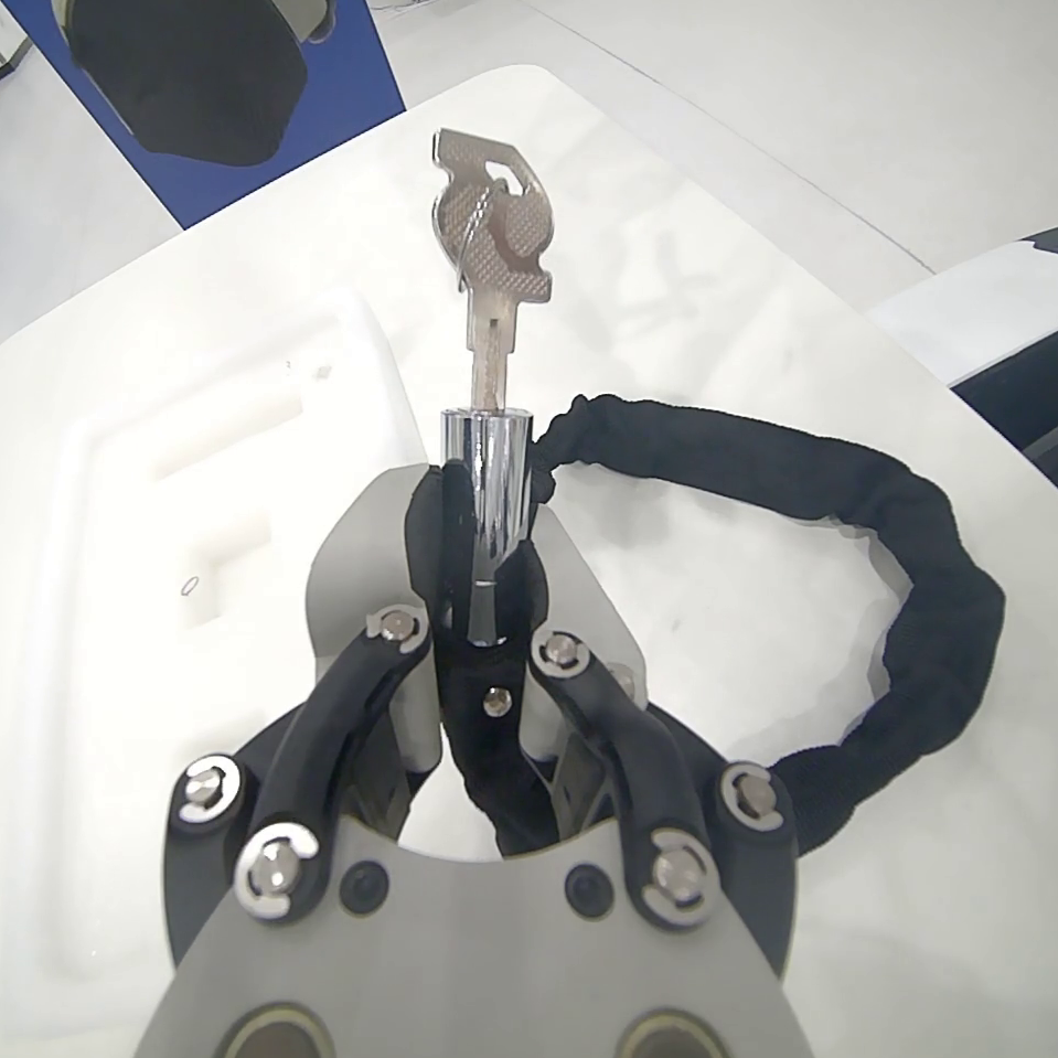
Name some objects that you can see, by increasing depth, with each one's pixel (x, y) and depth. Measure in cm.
- metal key: [494, 237]; 9.7 cm
- white plastic tray: [188, 523]; 26.7 cm

